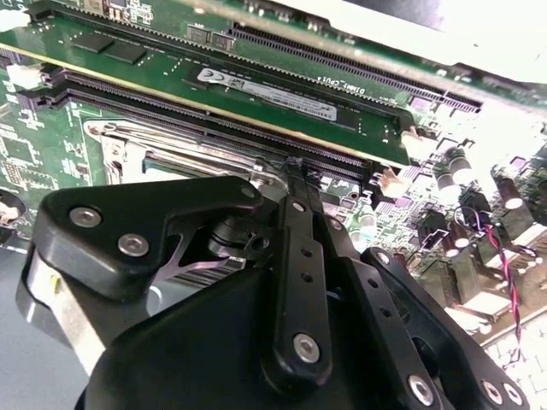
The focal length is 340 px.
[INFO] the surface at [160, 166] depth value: 16.0 cm
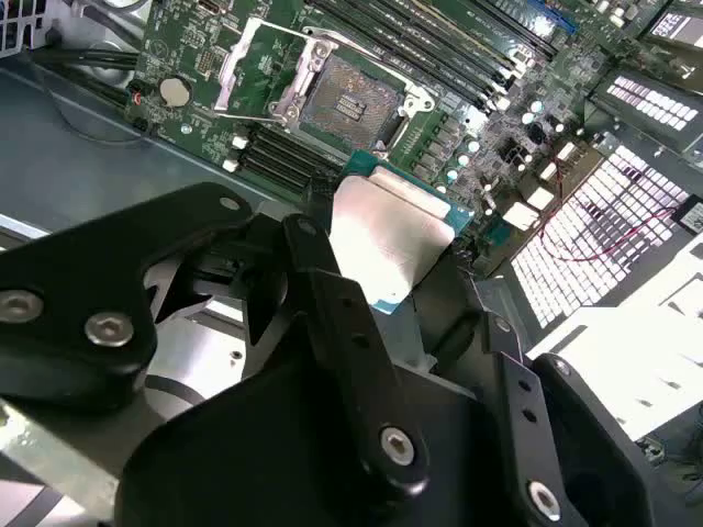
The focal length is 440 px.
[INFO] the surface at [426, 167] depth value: 33.1 cm
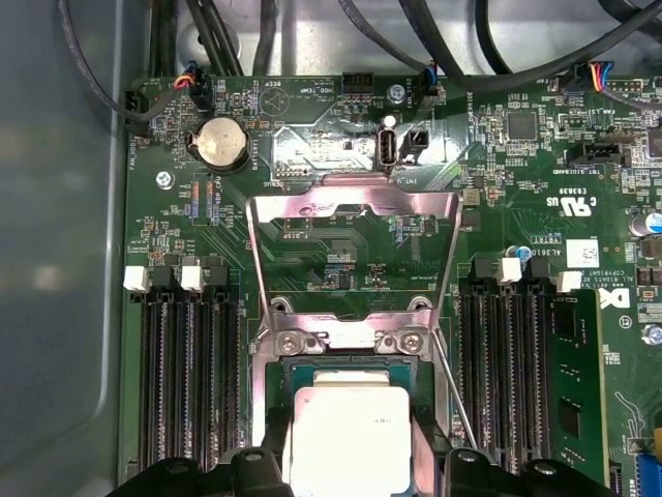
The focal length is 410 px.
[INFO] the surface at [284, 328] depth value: 15.6 cm
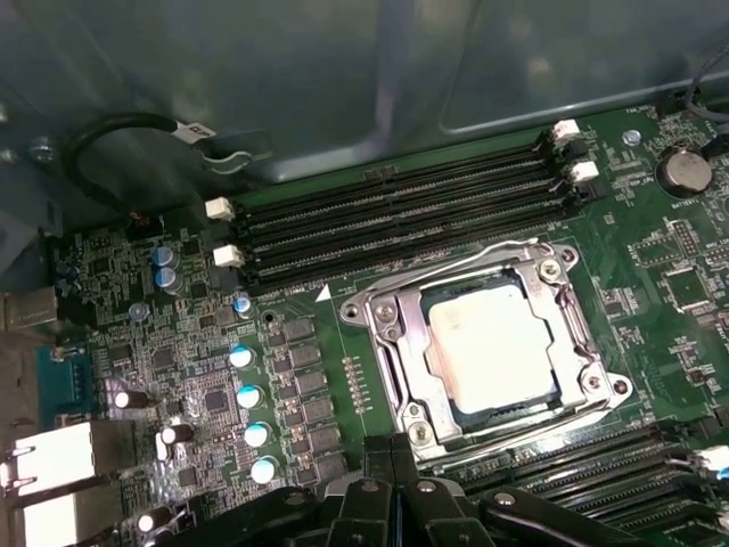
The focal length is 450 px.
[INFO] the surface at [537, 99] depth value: 19.1 cm
